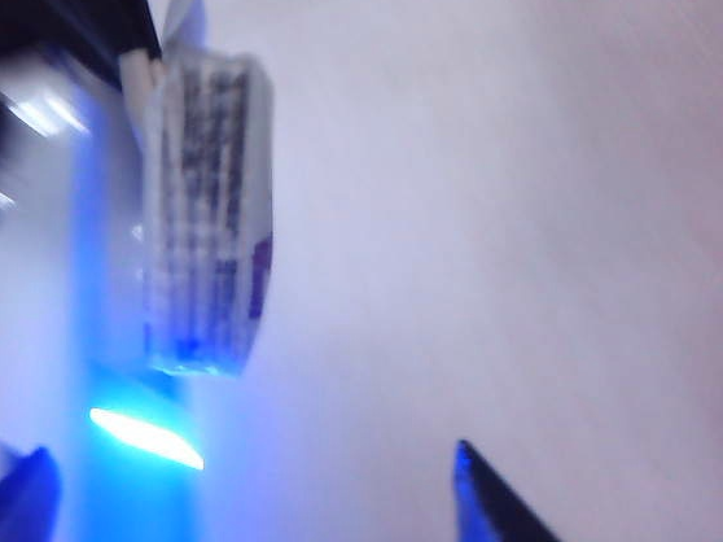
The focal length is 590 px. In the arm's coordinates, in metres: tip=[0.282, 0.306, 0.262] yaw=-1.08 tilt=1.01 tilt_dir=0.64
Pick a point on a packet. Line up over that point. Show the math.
Packet: pixel (206, 218)
Where the gripper would land: (403, 493)
Gap right in the picture ~ -0.020 m
Gap up in the picture ~ 0.050 m
Picture right, in the arm's axes = (cos(yaw), sin(yaw)) = (cos(-1.08), sin(-1.08)) = (0.471, -0.882)
Picture up, in the arm's axes = (-sin(yaw), cos(yaw)) = (0.882, 0.471)
Move = gap right * picture right + gap up * picture up = -0.020 * (0.471, -0.882) + 0.050 * (0.882, 0.471) = (0.035, 0.041) m
Goal = tip + move = (0.282, 0.306) + (0.035, 0.041) = (0.317, 0.347) m
Length of the move = sqrt(0.035**2 + 0.041**2) = 0.054 m
Lined up to begin with (within 0.02 m)? 0.054 >= 0.02, so no
